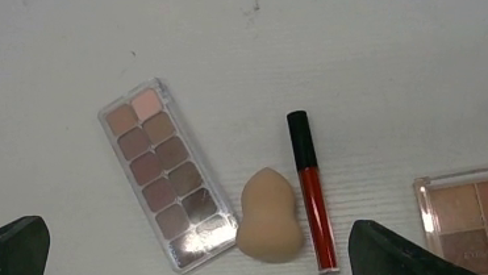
If you average the pixel positions of the red lipstick and the long eyeshadow palette at (188, 211), is the result to the right or left of the long eyeshadow palette at (188, 211)? -> right
If someone said the red lipstick is to the right of the long eyeshadow palette at (188, 211) in this photo, would they be right? -> yes
Scanning the photo from top to bottom, do you reach the red lipstick after the long eyeshadow palette at (188, 211)? -> no
